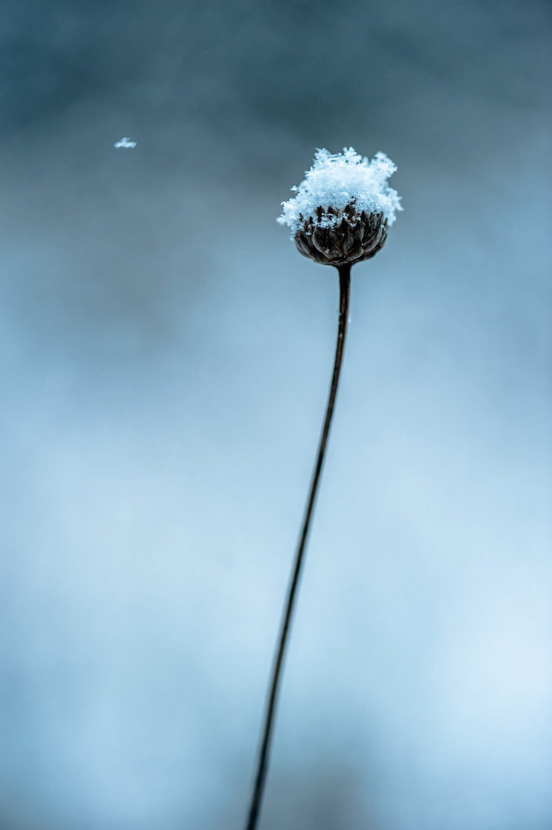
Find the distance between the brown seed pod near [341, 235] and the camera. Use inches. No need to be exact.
About 4 in
